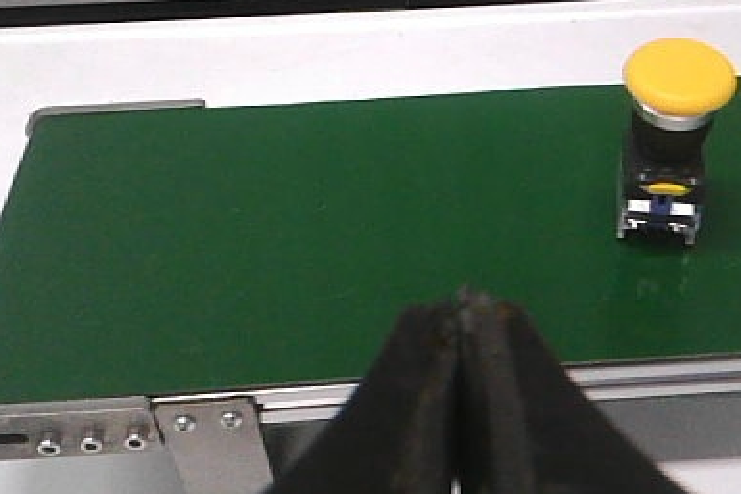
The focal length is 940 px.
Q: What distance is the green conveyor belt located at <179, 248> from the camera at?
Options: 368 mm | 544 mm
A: 368 mm
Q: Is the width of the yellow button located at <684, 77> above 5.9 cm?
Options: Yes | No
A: No
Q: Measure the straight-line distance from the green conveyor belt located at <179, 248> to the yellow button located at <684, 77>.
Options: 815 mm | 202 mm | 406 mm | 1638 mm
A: 202 mm
